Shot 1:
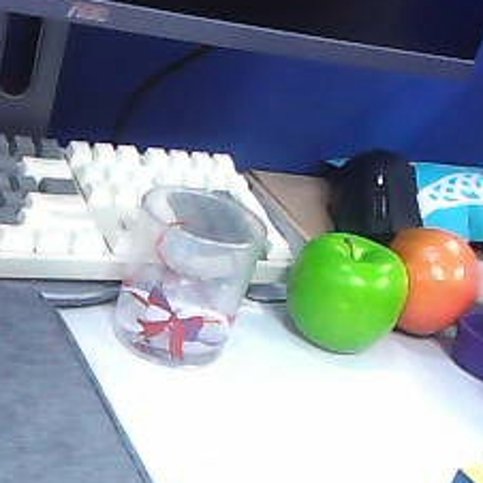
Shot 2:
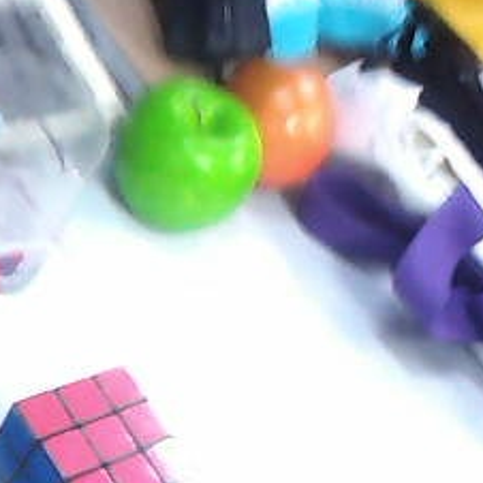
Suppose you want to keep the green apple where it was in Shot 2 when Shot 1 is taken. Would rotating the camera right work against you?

No.

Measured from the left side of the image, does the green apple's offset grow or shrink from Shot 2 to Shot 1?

Grow.

